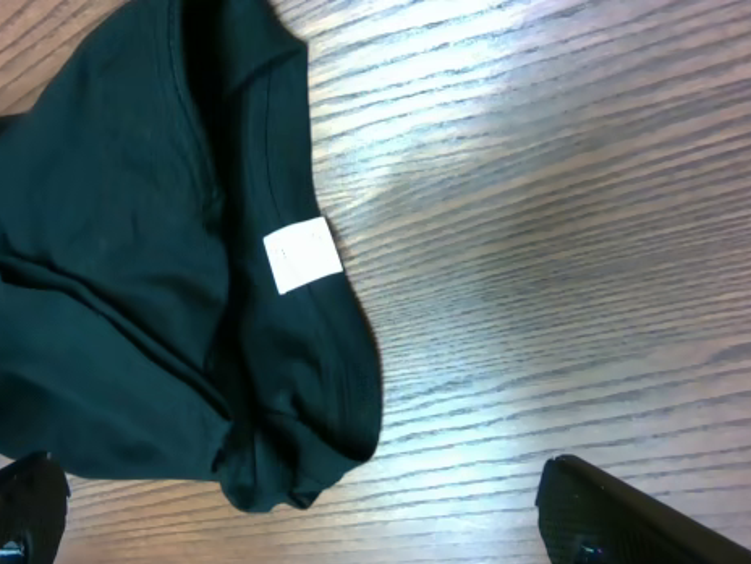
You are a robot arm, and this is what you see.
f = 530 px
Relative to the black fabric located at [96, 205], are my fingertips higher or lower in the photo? lower
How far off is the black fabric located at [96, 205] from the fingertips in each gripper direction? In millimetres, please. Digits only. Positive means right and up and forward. [-93, 8, 157]
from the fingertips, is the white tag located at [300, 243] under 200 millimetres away yes
